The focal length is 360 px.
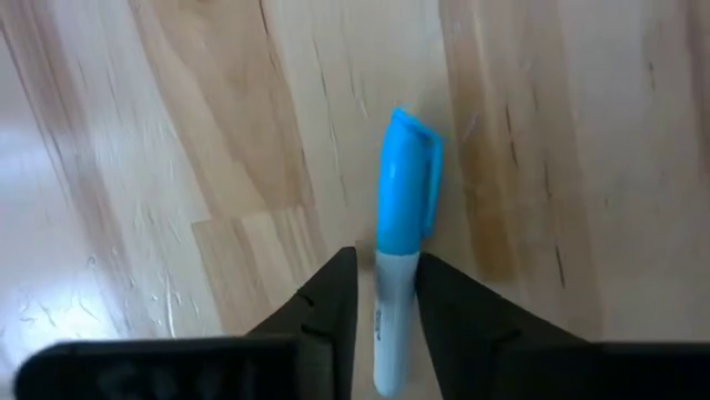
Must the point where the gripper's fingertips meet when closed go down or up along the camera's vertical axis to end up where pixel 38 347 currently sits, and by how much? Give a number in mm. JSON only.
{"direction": "down", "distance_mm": 43}

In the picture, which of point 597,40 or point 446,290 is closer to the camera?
point 446,290

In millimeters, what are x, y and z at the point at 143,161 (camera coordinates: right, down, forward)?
(-79, -15, 131)

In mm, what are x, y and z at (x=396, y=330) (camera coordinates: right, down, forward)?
(12, 38, 108)

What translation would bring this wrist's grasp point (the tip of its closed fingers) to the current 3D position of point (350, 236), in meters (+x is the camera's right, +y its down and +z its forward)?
(-0.013, -0.007, 0.022)

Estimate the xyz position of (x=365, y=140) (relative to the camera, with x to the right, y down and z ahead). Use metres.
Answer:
(0.003, -0.022, 0.123)

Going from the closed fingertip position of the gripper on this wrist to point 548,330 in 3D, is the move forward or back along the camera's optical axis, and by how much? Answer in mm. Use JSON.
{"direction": "back", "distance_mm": 48}

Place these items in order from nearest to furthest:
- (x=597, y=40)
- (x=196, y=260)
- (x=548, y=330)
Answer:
(x=548, y=330) < (x=597, y=40) < (x=196, y=260)

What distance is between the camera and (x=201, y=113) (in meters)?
0.126

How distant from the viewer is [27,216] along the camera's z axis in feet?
0.461

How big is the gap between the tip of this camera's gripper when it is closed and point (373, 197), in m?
0.028

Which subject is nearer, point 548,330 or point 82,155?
point 548,330

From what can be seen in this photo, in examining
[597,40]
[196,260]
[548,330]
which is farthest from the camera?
[196,260]

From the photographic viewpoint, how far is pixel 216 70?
122mm

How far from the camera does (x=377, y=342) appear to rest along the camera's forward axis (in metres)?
0.115

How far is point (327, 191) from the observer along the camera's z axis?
5.06 inches

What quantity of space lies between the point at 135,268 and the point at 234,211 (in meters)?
0.049

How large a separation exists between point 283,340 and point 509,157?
0.350 ft

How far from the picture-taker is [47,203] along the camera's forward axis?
139mm

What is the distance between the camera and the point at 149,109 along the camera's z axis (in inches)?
4.98

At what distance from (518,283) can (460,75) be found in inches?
3.02

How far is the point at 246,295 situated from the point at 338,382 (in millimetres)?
80

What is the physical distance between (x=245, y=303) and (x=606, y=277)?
13.5cm

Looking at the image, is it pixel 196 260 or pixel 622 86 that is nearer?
pixel 622 86

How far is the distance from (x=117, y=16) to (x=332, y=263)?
0.366ft

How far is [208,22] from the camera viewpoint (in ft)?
0.387

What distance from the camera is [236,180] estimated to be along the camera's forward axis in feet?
0.427
